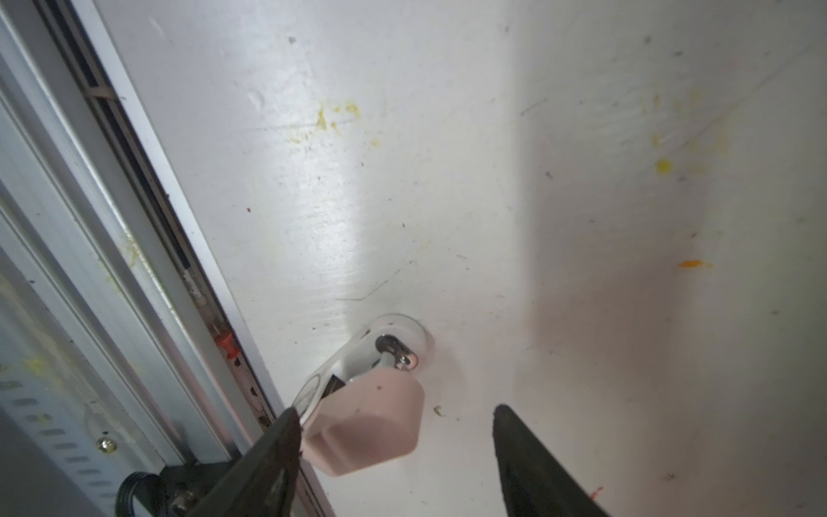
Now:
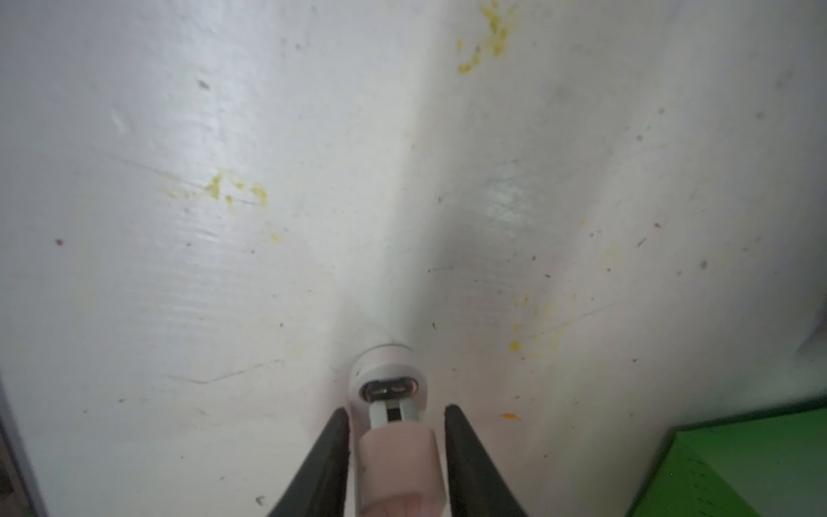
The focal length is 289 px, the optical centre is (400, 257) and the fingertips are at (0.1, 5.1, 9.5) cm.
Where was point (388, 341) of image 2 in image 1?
[504, 210]
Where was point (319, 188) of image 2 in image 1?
[394, 79]
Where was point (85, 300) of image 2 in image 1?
[273, 250]
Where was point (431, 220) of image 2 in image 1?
[505, 57]
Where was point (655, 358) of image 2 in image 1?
out of view
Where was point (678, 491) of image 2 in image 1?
out of view
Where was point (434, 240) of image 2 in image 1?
[516, 77]
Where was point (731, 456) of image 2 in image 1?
out of view
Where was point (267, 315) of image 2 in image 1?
[389, 220]
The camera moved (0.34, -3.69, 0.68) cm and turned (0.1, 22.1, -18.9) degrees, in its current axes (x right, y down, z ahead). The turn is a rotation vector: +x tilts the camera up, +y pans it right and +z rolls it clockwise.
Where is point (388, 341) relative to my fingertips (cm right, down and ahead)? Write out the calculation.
Same point in image 1: (504, 210)
Lens distortion: small, but non-square pixels can throw off triangulation
Depth ≈ 10.3 cm
Right of the camera ≈ -0.4 cm
Down from the camera ≈ 2.8 cm
Offset = (right, down, depth) - fingertips = (-0.4, 2.8, 10.3) - (0.1, 5.1, 9.5) = (-0.5, -2.3, 0.8) cm
Between the fingers? no
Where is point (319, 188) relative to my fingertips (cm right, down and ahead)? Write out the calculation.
Same point in image 1: (394, 79)
Lens distortion: small
Corrected for the turn = (394, 79) rotated by (-0.1, -22.1, 18.9) degrees = (342, 61)
Disparity in y = 61 - 188 = -127 px
Pixels from centre = 61 - 257 = -196 px
Depth = (focal length · move down - pixels from centre · move ahead) / disparity = (289 · (-3.69) - (-196) · 0.68) / (-127) = (-1066.41 - (-133.28)) / (-127) = -933.13 / (-127) = 7.3 cm
Right of the camera = (x - centre x) · depth / focal length = (319 - 400) · 7.3 / 289 = -2.0 cm
Down from the camera = (y - centre y) · depth / focal length = (188 - 257) · 7.3 / 289 = -1.7 cm
Offset = (right, down, depth) - fingertips = (-2.0, -1.7, 7.3) - (0.1, 5.1, 9.5) = (-2.1, -6.8, -2.2) cm
Between the fingers? no
